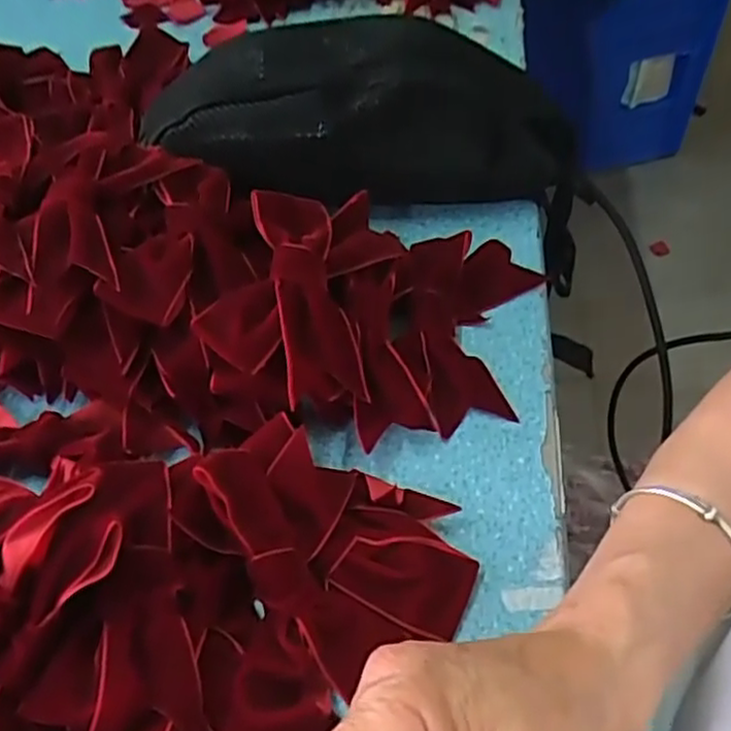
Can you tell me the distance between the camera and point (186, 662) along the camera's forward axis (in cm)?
27.4

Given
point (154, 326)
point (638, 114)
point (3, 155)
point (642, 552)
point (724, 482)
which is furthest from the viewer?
point (638, 114)

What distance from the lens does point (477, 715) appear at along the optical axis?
196mm

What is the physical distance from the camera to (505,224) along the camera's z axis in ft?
1.514

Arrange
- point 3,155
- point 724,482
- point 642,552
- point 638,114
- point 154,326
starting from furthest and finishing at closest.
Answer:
point 638,114, point 3,155, point 154,326, point 724,482, point 642,552

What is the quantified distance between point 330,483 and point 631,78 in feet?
4.015

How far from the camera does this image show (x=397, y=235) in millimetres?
456

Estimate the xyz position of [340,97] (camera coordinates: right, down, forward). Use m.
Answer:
(-0.015, -0.158, 0.427)

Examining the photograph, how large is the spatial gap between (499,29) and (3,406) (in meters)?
0.458

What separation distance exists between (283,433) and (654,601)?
173 mm

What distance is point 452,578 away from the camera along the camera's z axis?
31.4cm

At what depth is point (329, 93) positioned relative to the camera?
0.424 m

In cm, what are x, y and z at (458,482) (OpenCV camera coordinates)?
(4.6, 5.8, 35.6)

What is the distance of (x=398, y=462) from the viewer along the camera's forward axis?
36.4 cm

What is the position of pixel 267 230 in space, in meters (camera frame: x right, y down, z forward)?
(-0.051, -0.070, 0.372)

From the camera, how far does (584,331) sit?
0.909 meters

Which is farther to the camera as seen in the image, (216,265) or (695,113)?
(695,113)

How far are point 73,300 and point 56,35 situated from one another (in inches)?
18.68

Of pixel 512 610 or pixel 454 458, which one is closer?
pixel 512 610

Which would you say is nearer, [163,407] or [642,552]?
[642,552]

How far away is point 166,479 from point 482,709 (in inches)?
6.95

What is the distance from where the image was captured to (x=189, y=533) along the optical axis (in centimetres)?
30.3

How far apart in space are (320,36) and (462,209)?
0.170 metres
